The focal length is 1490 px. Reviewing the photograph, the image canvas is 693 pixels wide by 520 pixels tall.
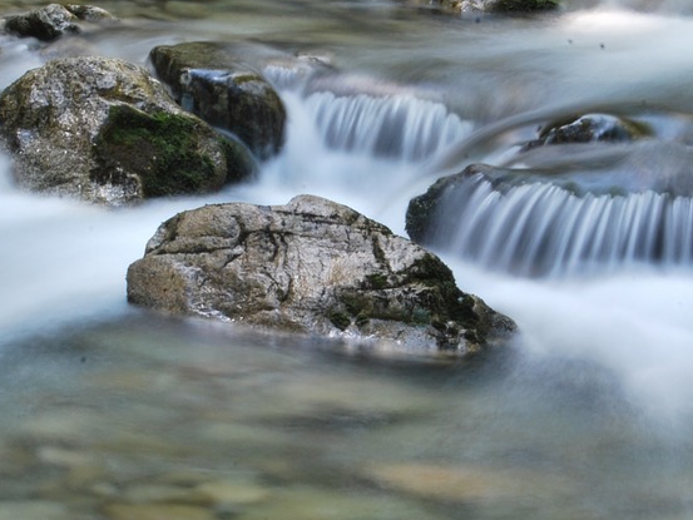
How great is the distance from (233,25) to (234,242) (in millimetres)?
4848

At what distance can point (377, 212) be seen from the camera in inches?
365

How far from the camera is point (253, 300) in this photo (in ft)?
23.1

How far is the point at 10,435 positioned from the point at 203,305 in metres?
1.60

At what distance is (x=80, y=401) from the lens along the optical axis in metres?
6.16

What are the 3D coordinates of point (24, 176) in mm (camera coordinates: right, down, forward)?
(-1980, -515, 9198)

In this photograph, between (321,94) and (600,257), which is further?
(321,94)

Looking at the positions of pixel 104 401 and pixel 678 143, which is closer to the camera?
pixel 104 401

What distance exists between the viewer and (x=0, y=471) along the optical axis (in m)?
5.33

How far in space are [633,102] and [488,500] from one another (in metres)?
4.89

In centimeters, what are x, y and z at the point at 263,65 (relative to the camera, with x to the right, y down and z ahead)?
(-58, -134, 1047)

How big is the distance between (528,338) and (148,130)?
290 cm

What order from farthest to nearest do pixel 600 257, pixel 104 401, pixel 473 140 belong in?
pixel 473 140, pixel 600 257, pixel 104 401

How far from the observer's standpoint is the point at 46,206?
8.99 meters

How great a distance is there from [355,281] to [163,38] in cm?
483

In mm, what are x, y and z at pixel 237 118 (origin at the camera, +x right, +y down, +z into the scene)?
(-705, -910, 9710)

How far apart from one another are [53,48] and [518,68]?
11.2 feet

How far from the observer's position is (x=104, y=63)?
9029mm

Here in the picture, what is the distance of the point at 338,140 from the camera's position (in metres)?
9.88

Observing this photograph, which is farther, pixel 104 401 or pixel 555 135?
pixel 555 135

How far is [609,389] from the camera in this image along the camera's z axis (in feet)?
22.1

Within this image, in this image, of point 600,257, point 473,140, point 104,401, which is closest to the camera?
point 104,401

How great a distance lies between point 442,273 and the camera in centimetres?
715
